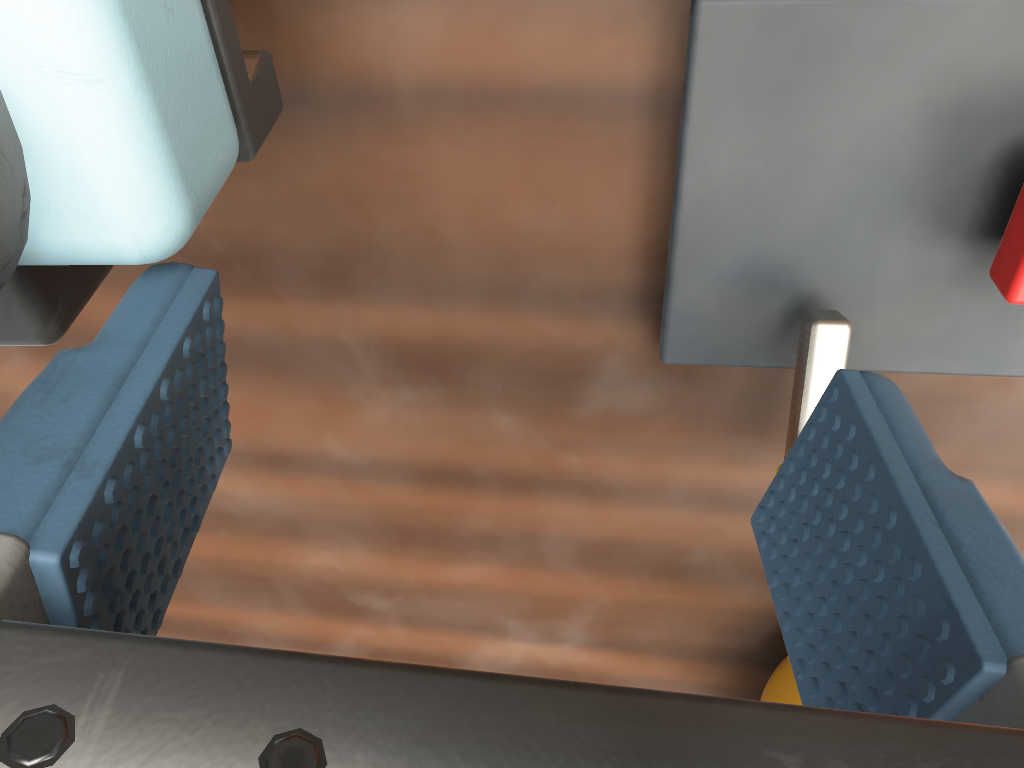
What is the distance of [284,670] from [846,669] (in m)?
0.082

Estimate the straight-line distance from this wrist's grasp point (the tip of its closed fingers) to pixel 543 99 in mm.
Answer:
99

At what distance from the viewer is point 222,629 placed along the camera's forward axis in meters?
0.370

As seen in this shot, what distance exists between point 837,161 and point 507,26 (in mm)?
84

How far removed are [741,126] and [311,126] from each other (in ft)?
0.358

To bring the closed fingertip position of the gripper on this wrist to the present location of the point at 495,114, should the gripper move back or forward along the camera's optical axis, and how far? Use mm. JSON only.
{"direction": "forward", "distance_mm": 68}

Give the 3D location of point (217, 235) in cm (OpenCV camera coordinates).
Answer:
(-8.7, -4.4, 23.2)

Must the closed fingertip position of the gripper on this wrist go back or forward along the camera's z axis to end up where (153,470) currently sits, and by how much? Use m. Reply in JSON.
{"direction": "back", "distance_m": 0.033}

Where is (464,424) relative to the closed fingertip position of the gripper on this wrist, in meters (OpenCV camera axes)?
(-0.017, 0.010, 0.137)

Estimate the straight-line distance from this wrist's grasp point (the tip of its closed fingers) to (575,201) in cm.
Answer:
9.8

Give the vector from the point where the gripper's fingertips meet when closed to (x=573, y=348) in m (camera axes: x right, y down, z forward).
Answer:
(0.018, -0.015, 0.112)

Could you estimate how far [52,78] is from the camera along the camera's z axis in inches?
3.39

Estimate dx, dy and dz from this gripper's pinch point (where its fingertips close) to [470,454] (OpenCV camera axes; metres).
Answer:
(-0.016, 0.021, 0.146)

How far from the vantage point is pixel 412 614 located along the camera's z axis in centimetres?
34.4

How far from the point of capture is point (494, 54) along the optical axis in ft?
0.624

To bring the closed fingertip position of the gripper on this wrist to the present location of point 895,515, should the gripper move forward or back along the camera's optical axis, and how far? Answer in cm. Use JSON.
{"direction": "back", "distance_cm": 2.7}

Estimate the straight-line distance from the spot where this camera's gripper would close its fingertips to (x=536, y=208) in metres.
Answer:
0.098

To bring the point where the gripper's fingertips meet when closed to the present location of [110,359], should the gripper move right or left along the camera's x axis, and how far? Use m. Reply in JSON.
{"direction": "left", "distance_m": 0.049}

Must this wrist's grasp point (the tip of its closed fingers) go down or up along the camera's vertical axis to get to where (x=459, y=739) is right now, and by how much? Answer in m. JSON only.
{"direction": "down", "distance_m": 0.023}

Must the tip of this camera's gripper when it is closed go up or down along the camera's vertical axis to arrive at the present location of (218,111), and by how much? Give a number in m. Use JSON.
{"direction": "up", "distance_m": 0.043}
